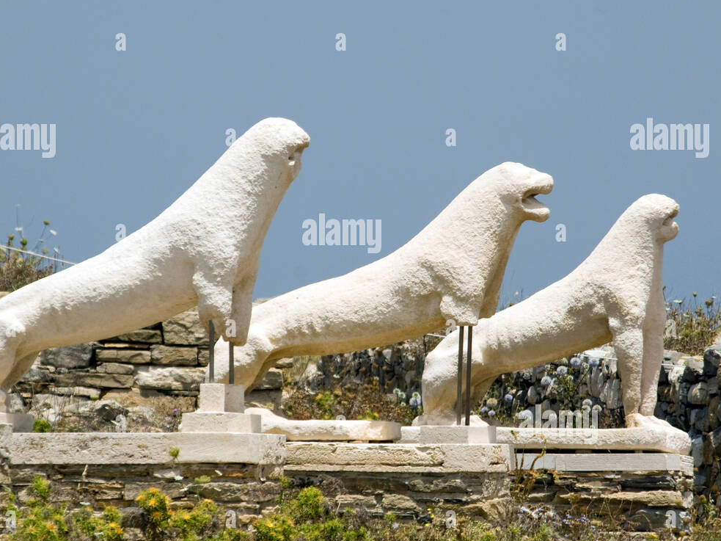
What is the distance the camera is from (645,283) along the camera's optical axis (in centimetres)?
896

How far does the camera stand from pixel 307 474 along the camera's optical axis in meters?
7.85

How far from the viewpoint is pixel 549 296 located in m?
9.22

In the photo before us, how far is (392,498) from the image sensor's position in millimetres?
7765

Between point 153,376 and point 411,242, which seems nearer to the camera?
point 411,242

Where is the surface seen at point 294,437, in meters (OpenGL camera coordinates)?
(-0.45, -1.13, -8.25)

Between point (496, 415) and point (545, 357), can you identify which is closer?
point (545, 357)

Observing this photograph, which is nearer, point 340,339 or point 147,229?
point 147,229

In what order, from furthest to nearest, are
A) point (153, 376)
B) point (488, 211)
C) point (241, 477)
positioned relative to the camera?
point (153, 376), point (488, 211), point (241, 477)

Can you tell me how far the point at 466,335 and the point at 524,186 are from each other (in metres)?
2.50

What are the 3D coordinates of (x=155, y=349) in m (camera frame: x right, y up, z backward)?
(-1.96, -0.75, -11.57)

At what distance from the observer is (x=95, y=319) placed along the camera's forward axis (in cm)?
691

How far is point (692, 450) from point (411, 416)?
8.79 ft

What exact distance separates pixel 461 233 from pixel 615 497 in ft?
7.74

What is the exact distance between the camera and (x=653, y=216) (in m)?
9.02

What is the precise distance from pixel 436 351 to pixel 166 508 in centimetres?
326

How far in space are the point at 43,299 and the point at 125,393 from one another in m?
4.59

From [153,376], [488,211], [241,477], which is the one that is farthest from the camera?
[153,376]

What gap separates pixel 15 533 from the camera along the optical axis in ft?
20.9

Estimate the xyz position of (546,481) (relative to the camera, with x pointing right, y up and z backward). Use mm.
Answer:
(1350, -1532, -8869)

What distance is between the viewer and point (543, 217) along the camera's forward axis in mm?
8050

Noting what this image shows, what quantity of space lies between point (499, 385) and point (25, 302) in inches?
261

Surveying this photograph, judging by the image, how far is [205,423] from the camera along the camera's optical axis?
263 inches
